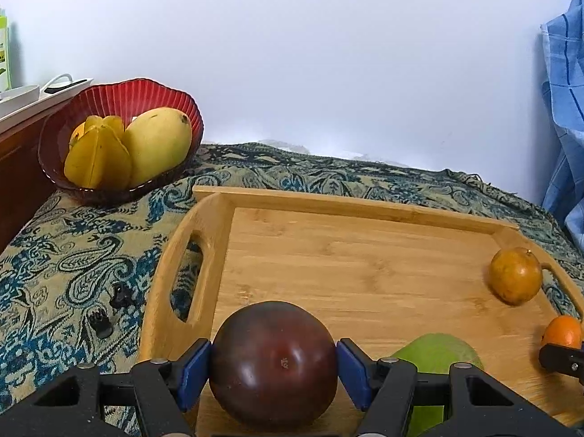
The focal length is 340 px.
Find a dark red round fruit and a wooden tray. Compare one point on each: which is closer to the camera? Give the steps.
Dark red round fruit: pixel (273, 362), depth ≈ 12.6 cm
Wooden tray: pixel (385, 273), depth ≈ 26.9 cm
Compare the depths: 12.6 < 26.9
Closer: dark red round fruit
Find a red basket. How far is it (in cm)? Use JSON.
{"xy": [126, 100], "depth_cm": 41.4}
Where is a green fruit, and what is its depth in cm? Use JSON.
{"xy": [433, 352], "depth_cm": 14.2}
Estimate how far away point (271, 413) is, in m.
0.125
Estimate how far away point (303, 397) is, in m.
0.126
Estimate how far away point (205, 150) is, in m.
0.483
